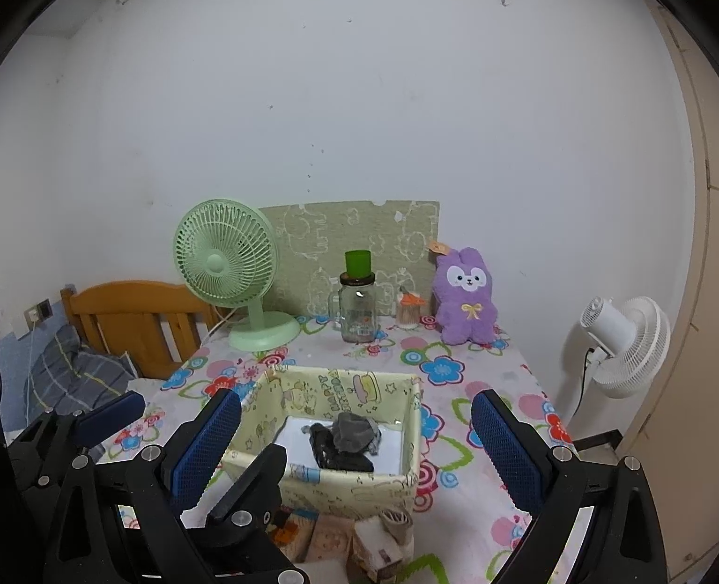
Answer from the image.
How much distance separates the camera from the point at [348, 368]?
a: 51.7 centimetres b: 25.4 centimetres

a

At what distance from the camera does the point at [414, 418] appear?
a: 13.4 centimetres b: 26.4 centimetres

b

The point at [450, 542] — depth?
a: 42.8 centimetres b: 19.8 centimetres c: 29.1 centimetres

b

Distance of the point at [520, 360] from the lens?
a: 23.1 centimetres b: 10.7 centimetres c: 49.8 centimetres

c

